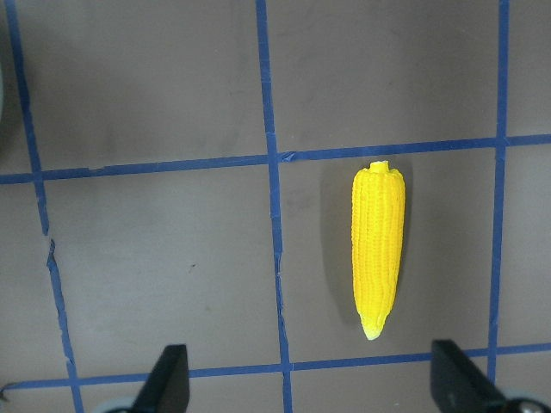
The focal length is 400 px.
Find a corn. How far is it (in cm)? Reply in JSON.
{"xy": [380, 187], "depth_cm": 37.7}
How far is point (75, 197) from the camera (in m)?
0.419
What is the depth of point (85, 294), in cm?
44.0
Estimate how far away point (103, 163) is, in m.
0.412
